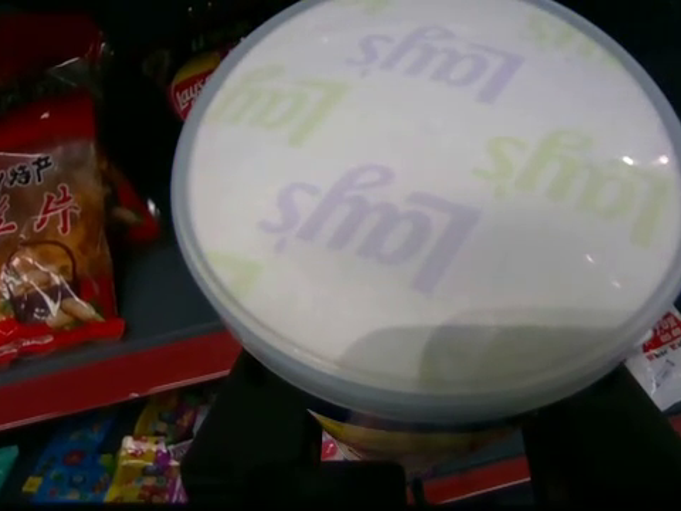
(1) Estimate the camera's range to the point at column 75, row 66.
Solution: ~21.4 inches
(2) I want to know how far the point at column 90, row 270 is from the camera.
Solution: ~18.0 inches
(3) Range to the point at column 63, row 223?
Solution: ~18.2 inches
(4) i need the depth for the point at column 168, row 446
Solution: ~30.9 inches
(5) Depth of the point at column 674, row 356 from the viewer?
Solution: ~26.1 inches
